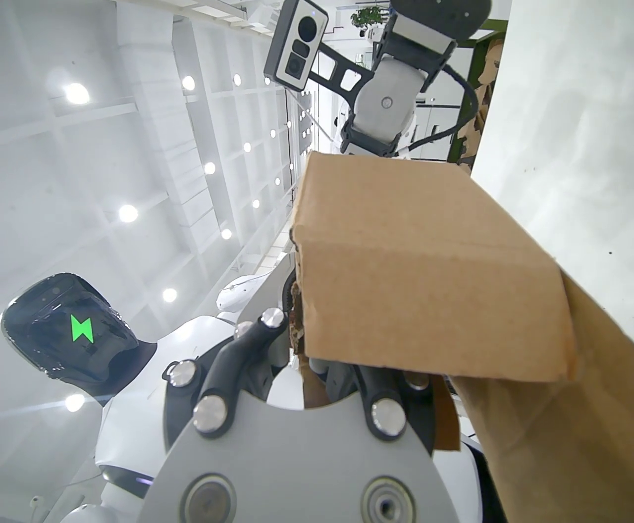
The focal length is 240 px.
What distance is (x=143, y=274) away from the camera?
143.25 inches

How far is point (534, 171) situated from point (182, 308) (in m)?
4.838

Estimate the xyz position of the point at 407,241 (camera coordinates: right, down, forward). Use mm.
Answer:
(26, -2, 63)

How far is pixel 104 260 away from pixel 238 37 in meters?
4.722

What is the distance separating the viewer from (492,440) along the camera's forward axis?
73mm

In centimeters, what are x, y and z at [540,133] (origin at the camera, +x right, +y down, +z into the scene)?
(32.7, -16.5, 30.3)

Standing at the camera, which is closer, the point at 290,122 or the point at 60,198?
the point at 60,198

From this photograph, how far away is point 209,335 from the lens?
16.82 inches

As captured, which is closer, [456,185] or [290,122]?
[456,185]

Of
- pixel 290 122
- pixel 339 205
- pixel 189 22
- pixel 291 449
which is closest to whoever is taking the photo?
pixel 291 449

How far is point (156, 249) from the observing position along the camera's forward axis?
3804mm

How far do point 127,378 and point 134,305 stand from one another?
3945 mm

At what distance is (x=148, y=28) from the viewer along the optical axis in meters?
2.993

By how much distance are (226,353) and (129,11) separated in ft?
15.457

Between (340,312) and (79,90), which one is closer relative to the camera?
(340,312)

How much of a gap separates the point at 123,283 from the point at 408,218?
14.075 ft

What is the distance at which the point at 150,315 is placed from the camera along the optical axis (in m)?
3.704

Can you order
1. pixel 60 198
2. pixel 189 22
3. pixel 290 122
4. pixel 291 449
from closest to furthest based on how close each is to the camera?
pixel 291 449 < pixel 60 198 < pixel 189 22 < pixel 290 122

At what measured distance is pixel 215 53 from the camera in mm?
4004

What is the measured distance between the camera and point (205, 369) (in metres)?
0.076

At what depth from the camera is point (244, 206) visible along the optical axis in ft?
17.380

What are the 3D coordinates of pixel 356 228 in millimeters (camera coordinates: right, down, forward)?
(13, -6, 67)

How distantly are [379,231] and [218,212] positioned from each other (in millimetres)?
5210
